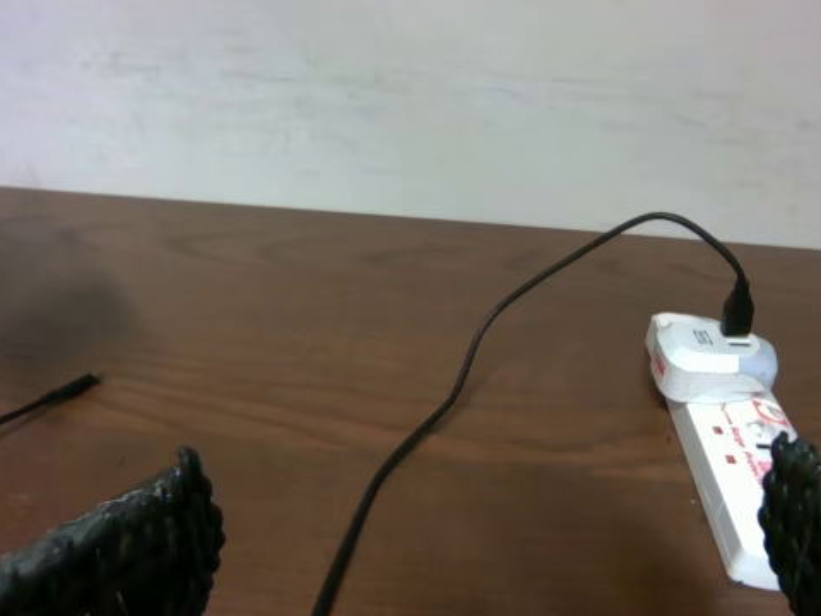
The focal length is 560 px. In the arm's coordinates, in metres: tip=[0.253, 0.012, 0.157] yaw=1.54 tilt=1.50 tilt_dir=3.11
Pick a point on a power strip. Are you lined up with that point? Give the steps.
Power strip: at (714, 370)
Going straight down, the gripper lands: below the image
Gap right in the image ≈ 0.140 m
Gap up in the image ≈ 0.199 m
Image right, in the arm's axes = (cos(yaw), sin(yaw)) = (cos(1.54), sin(1.54)) = (0.031, 1.000)
Image up, in the arm's axes = (-sin(yaw), cos(yaw)) = (-1.000, 0.031)
Move = gap right × image right + gap up × image up = 0.140 × (0.031, 1.000) + 0.199 × (-1.000, 0.031) = (-0.195, 0.146) m
New position = tip + move = (0.253, 0.012) + (-0.195, 0.146) = (0.058, 0.158) m
Length of the move = √((-0.195)² + 0.146²) = 0.244 m
Lined up (within 0.02 m)? 0.244 ≥ 0.02, so no
